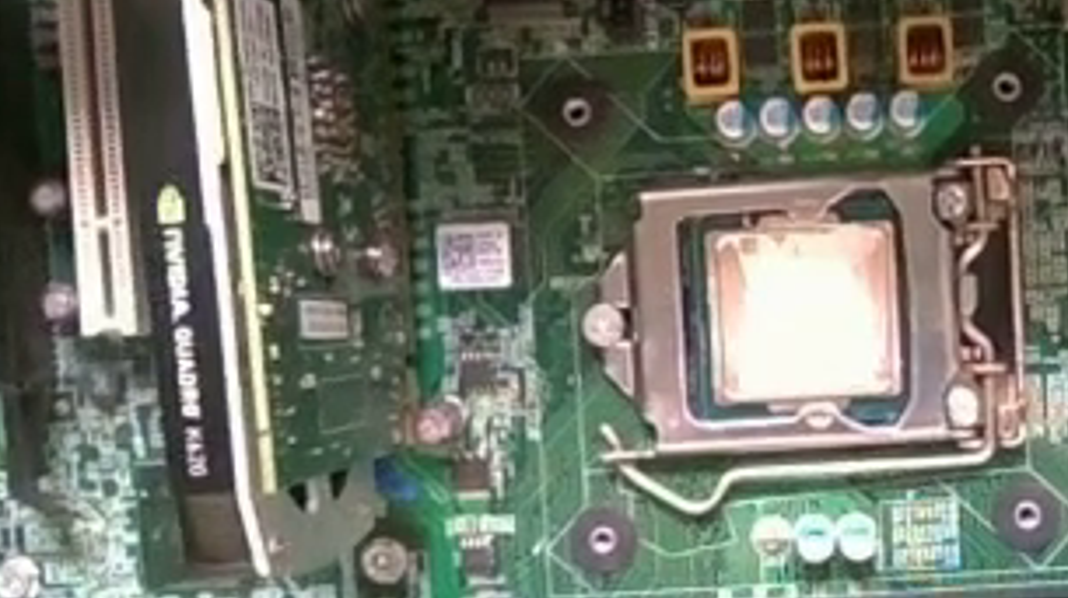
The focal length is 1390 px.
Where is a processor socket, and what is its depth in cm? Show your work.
Position in the image: (775, 316)
Endpoints: (586, 319), (1020, 306)
Span in pixels = √((1020 − 586)² + (319 − 306)²) = 434 px
Actual span ≈ 7.6 cm
Depth = focal length × actual span / span in pixels = 1390 × 7.6 / 434 = 24.3 cm
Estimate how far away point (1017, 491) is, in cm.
24.4
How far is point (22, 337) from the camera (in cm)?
24.0
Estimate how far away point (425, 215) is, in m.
0.244
